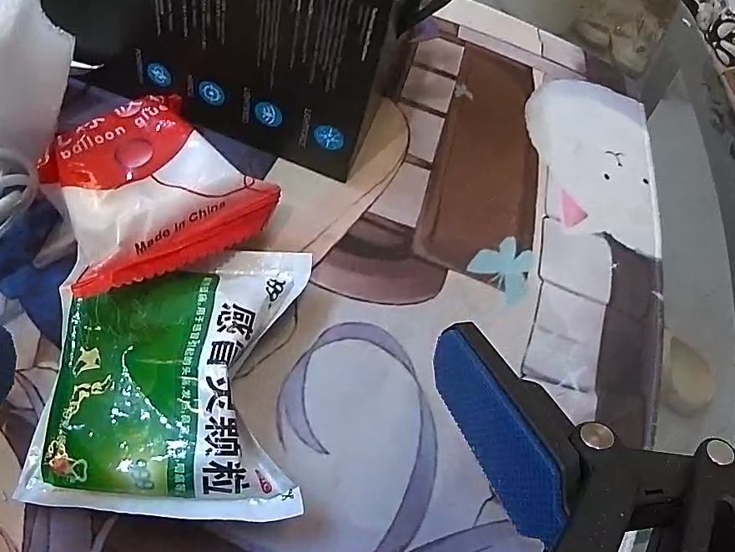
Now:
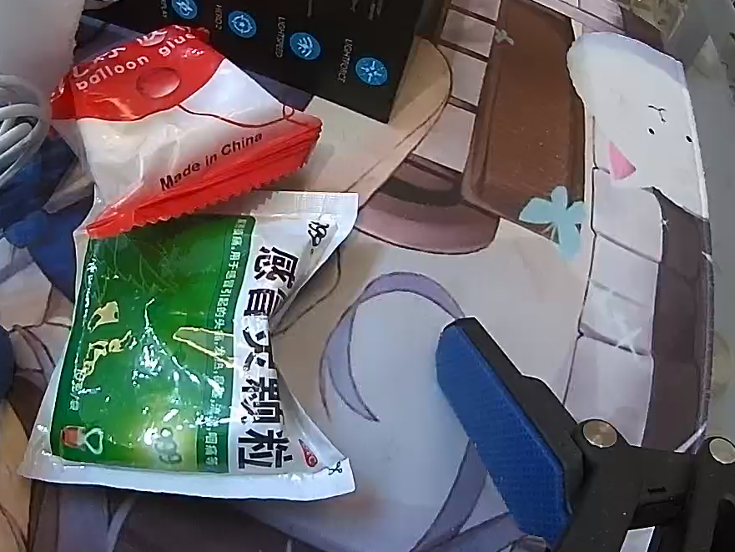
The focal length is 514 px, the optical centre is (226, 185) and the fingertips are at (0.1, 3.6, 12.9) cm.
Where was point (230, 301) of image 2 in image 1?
[196, 351]
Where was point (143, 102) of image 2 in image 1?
[119, 172]
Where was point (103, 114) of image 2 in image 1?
[85, 183]
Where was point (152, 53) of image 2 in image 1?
[128, 123]
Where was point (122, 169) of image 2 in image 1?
[101, 234]
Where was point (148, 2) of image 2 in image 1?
[126, 69]
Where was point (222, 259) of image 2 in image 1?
[189, 313]
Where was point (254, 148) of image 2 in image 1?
[217, 214]
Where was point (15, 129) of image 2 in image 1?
[7, 197]
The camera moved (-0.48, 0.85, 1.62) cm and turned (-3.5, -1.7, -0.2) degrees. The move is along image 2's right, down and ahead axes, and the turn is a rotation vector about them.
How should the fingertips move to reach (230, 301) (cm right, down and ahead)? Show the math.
Match in image 1: (196, 351)
Lens distortion: too large to triangulate
Depth ≈ 10.5 cm
Right of the camera = (x − centre x) × depth / focal length = (230 − 226) × 10.5 / 514 = 0.1 cm
Down from the camera = (y − centre y) × depth / focal length = (301 − 185) × 10.5 / 514 = 2.4 cm
Offset = (right, down, depth) − fingertips = (0.1, 2.4, 10.5) − (0.1, 3.6, 12.9) = (0.0, -1.2, -2.4) cm
Between the fingers? maybe
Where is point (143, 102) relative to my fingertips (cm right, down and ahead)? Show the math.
Match in image 1: (119, 172)
Lens distortion: small
Corrected for the turn = (119, 172) rotated by (3.5, 1.7, 0.2) degrees = (135, 140)
Shift in y = 140 − 102 = 38 px
Pixels from centre = 140 − 185 = -45 px
Depth = (focal length × move down − pixels from centre × move ahead) / shift = (514 × 0.85 − (-45) × 1.62) / 38 = (436.9 − (-72.9)) / 38 = 509.8 / 38 = 13.4 cm
Right of the camera = (x − centre x) × depth / focal length = (143 − 226) × 13.4 / 514 = -2.2 cm
Down from the camera = (y − centre y) × depth / focal length = (102 − 185) × 13.4 / 514 = -2.2 cm
Offset = (right, down, depth) − fingertips = (-2.2, -2.2, 13.4) − (0.1, 3.6, 12.9) = (-2.3, -5.8, 0.5) cm
Between the fingers? no
